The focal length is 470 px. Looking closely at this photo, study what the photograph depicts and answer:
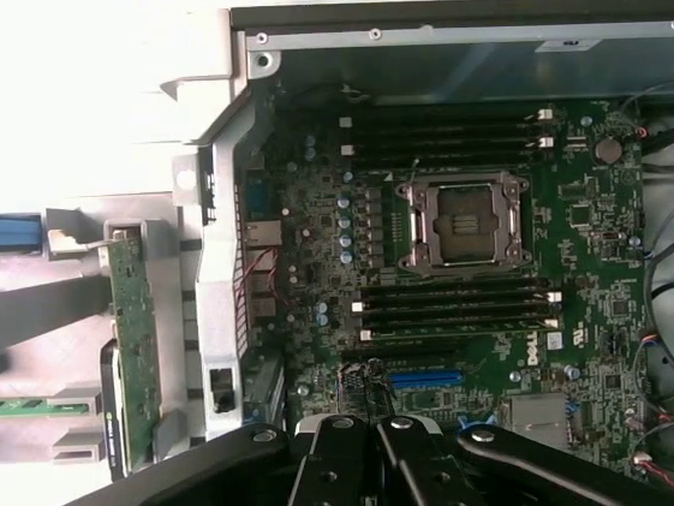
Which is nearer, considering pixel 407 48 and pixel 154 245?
pixel 407 48

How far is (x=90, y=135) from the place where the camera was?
0.371m

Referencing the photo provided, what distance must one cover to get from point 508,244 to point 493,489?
0.284m

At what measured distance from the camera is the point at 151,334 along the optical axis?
1.148 feet

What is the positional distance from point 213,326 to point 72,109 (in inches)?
10.43

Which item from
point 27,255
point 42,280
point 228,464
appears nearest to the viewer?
point 228,464

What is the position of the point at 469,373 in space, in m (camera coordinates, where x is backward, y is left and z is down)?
(-0.367, -0.103, 0.093)

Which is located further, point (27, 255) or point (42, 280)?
point (42, 280)

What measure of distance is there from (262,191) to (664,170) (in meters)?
0.323

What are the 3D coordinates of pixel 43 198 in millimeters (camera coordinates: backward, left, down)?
(-372, 232, -43)

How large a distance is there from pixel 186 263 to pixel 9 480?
227 mm

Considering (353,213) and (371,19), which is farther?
(353,213)

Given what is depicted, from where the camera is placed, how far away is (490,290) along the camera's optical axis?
0.360 m

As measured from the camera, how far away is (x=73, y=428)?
0.375 metres

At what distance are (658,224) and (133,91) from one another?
430mm

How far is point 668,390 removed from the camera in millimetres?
374

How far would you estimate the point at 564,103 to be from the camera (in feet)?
1.172

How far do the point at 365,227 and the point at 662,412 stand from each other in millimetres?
272

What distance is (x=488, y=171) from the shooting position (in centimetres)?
35.7

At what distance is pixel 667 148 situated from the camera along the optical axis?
1.243ft

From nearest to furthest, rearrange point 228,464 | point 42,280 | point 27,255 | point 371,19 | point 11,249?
point 228,464
point 371,19
point 11,249
point 27,255
point 42,280

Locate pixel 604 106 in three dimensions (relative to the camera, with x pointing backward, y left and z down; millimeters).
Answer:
(-359, -207, -113)

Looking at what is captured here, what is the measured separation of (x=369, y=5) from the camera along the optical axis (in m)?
0.205
